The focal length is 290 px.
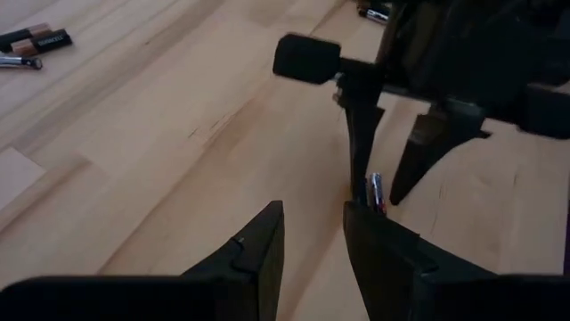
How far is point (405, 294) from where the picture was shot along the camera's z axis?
0.206 ft

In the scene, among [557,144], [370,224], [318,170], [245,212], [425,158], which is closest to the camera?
[370,224]

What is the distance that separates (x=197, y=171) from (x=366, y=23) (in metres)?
0.298

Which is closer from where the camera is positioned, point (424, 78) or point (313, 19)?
point (424, 78)

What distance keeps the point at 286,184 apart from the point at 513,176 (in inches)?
9.63

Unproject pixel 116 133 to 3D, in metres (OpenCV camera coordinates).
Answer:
(-0.156, -0.027, 0.263)

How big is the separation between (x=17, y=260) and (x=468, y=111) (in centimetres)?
32.9

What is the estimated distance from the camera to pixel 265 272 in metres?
0.067

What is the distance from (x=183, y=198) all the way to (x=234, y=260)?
197 mm

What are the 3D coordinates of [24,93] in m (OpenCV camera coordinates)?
(-0.247, -0.066, 0.269)

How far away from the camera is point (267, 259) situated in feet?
0.225

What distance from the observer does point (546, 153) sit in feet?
1.063

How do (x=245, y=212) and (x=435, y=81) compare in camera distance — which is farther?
(x=245, y=212)

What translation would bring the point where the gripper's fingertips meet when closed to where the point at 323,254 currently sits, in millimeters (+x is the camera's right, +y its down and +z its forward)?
(20, 57, 129)

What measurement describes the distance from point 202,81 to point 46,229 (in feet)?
0.612

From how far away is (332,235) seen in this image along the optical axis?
0.811 feet

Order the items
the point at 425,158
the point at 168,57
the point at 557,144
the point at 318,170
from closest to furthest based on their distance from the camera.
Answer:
the point at 425,158 < the point at 318,170 < the point at 168,57 < the point at 557,144

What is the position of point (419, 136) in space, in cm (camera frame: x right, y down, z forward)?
(9.8, -1.9, 21.4)

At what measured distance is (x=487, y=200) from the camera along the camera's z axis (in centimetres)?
28.5

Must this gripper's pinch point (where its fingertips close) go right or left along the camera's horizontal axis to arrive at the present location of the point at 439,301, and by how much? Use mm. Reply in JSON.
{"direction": "right", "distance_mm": 17}

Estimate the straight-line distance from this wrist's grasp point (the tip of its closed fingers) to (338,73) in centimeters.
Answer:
10.8

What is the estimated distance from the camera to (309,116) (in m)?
0.302

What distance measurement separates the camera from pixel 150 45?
12.42 inches

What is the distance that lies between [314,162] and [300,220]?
2.33 inches

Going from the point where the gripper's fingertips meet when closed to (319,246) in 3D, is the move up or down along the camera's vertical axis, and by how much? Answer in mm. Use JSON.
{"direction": "down", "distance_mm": 51}

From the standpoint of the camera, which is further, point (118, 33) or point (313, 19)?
point (313, 19)

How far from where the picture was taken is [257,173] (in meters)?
0.264
